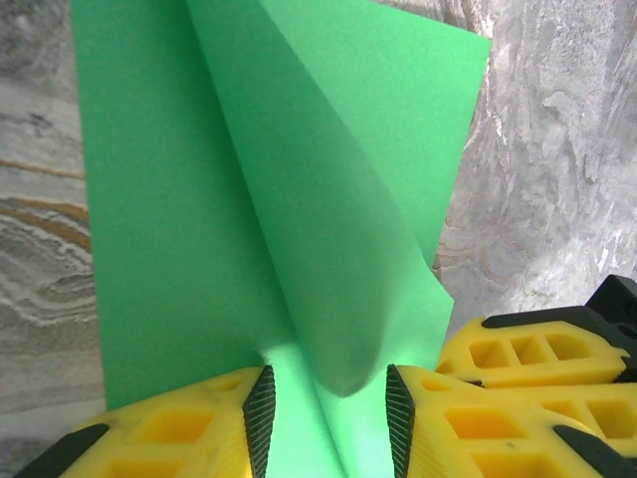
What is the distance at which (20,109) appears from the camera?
0.154 ft

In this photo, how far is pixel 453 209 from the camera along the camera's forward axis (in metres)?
0.128

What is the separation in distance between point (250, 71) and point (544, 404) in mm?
108

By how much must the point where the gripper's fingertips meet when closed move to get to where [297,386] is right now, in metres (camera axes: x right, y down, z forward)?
(-0.008, 0.003, 0.006)

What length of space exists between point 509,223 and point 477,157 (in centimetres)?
5.1

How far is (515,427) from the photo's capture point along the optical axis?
0.063 meters

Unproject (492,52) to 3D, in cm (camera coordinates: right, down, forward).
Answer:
(4.9, -5.4, 11.2)

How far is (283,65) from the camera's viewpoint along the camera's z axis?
6.5 centimetres

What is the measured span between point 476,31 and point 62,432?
0.128 metres

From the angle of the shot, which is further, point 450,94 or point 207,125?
point 450,94

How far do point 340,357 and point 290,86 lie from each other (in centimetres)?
6.2

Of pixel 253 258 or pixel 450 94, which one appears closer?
pixel 253 258

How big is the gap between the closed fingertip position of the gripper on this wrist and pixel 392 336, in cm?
2.2

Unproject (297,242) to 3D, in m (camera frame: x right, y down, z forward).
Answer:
(-0.005, 0.001, 0.076)

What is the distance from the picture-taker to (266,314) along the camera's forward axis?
8.4 cm

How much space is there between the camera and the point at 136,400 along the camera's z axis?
0.071 m

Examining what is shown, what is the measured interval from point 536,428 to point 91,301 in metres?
0.073

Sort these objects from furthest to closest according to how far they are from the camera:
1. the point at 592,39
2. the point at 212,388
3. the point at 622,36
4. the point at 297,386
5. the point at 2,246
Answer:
the point at 622,36 → the point at 592,39 → the point at 297,386 → the point at 212,388 → the point at 2,246

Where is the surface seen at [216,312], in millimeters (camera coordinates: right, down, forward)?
(-21, 14, 76)

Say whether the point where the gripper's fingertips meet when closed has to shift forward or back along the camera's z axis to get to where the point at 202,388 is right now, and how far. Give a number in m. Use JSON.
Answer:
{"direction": "back", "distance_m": 0.017}

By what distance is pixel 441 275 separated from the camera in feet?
0.453

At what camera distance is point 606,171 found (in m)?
0.248

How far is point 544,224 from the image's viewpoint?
7.80 inches

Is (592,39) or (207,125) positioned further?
(592,39)

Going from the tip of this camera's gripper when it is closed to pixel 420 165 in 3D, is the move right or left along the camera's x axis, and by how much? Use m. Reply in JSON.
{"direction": "right", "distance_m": 0.024}

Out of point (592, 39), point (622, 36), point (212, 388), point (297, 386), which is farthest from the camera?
point (622, 36)

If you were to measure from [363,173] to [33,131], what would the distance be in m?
0.057
